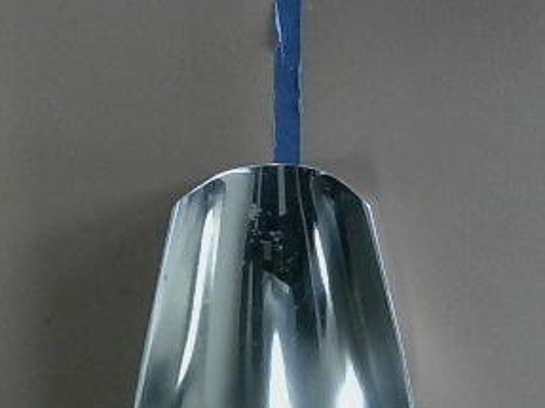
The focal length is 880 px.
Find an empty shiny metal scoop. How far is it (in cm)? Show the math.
Location: (272, 391)
Edges: (139, 383), (407, 383)
Size in pixels = 407 − 139 = 268 px
Physical size ≈ 9.4 cm
Depth = focal length × physical size ÷ size in pixels = 880 × 9.4 ÷ 268 = 30.9 cm
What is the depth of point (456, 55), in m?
0.323
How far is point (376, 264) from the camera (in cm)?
31.6
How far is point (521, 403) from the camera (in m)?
0.325
